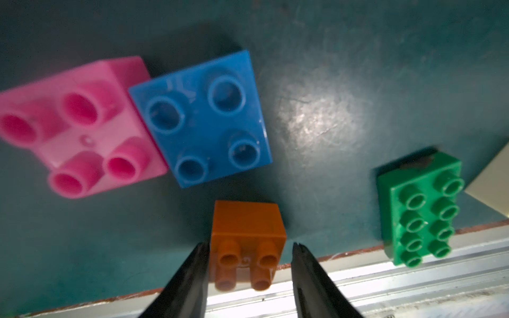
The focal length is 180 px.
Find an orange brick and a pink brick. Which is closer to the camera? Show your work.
Orange brick: at (248, 220), depth ≈ 7.8 cm
Pink brick: at (82, 124), depth ≈ 4.6 cm
Depths: 4.6 < 7.8
Closer to the camera: pink brick
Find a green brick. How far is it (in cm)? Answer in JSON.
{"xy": [421, 206], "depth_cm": 8.4}
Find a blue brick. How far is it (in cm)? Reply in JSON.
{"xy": [203, 118], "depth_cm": 5.1}
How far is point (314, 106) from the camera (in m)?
0.068
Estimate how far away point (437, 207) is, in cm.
8.7
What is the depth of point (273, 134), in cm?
7.1
